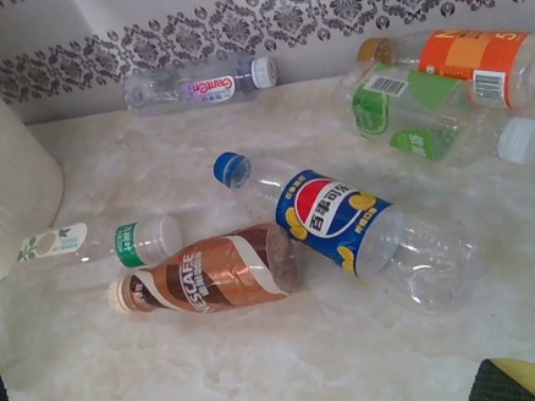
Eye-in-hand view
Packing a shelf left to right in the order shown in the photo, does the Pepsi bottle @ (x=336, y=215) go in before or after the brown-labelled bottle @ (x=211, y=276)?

after

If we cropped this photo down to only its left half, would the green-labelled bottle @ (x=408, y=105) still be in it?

no

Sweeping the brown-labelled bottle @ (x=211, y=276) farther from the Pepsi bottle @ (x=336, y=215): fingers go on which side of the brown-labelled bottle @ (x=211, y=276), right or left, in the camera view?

right

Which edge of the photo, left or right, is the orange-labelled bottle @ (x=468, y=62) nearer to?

right

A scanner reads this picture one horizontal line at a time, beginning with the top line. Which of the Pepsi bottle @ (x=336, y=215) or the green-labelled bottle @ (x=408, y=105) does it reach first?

the green-labelled bottle

